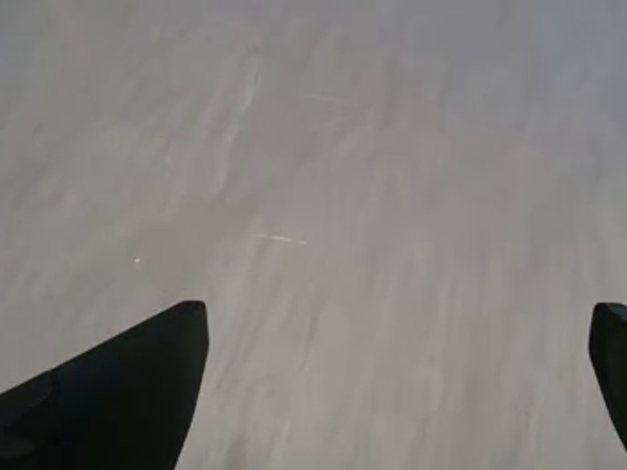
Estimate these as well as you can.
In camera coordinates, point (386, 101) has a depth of 8 inches.
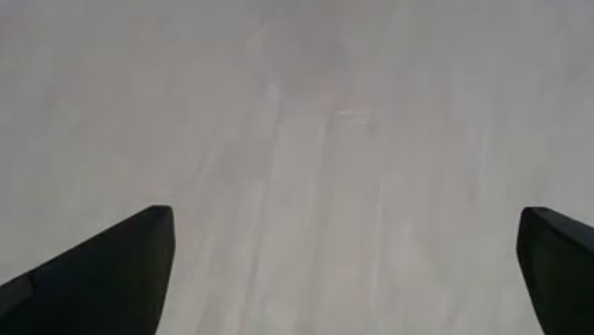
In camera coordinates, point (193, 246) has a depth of 8 inches.
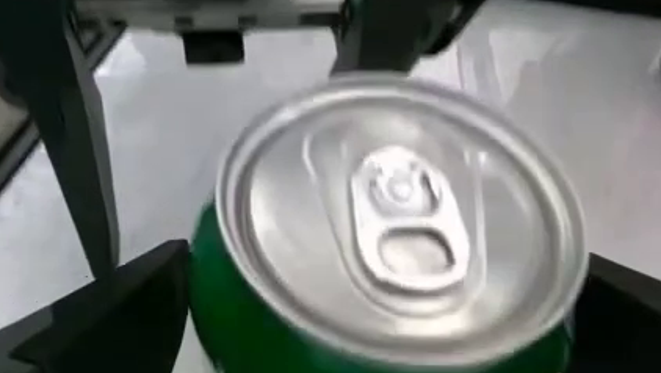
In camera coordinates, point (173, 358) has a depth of 4 inches.
